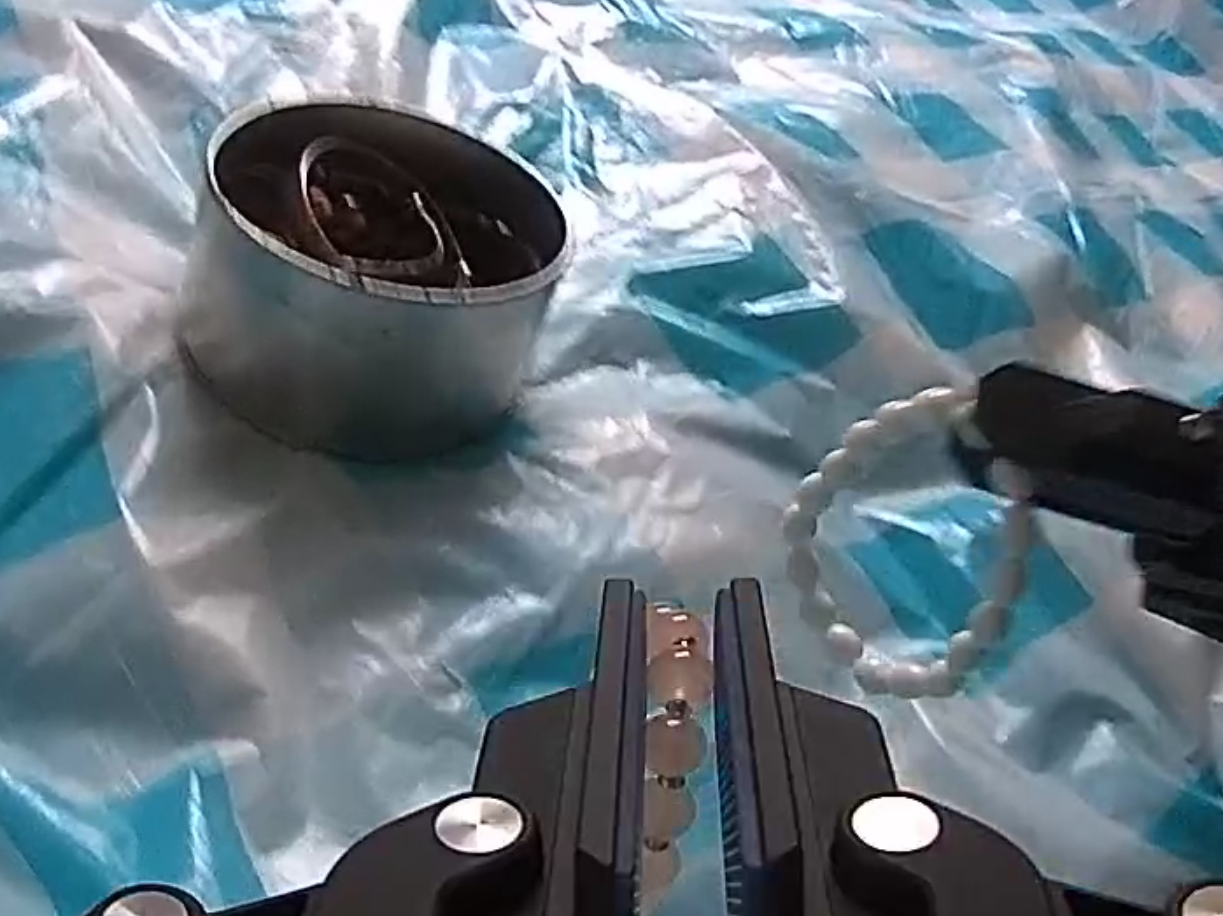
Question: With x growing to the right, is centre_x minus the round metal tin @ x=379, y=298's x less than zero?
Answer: No

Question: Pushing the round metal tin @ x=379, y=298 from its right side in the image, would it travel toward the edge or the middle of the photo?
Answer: The edge

